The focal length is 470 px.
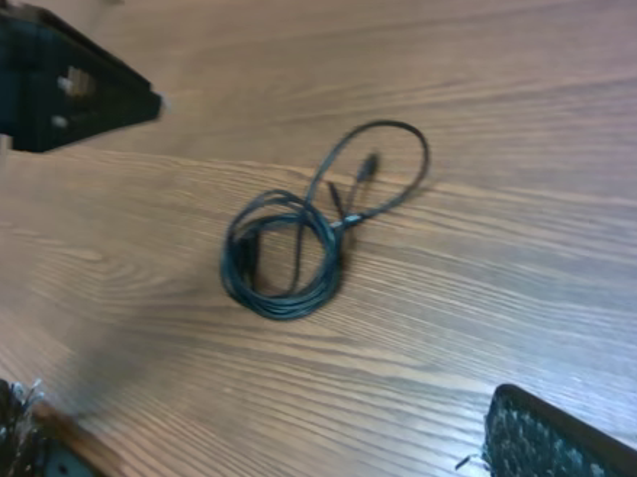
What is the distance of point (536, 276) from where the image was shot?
375mm

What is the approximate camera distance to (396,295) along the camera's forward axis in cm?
41.2

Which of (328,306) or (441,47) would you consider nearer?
(328,306)

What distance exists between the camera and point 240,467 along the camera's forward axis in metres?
0.393

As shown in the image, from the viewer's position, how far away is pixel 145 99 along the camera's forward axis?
0.903ft

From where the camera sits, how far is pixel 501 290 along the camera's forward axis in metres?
0.380

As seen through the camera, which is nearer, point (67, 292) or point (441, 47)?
point (441, 47)

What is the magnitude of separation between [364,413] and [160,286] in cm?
27.9

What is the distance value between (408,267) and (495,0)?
32.0 centimetres

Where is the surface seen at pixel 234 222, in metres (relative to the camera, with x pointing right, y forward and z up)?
(-0.096, 0.525, 0.018)

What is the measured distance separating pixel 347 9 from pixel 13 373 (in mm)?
646

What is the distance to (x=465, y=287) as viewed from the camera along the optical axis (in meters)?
0.392

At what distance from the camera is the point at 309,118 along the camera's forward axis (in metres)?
0.558

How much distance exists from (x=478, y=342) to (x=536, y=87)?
0.246 meters

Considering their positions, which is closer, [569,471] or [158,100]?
[569,471]

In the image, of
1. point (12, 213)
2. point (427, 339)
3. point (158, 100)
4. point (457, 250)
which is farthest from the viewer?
point (12, 213)

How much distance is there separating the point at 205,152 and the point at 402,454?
427 mm

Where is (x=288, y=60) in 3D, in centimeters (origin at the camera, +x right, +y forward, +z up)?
(-4.2, 62.9, 24.0)

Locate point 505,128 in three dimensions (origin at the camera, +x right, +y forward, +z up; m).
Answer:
(0.167, 0.447, 0.100)

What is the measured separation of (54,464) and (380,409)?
1.093ft

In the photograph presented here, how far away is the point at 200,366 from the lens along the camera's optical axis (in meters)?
0.456

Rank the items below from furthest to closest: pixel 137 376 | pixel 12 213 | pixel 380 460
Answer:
pixel 12 213
pixel 137 376
pixel 380 460

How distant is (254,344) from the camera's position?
0.444m
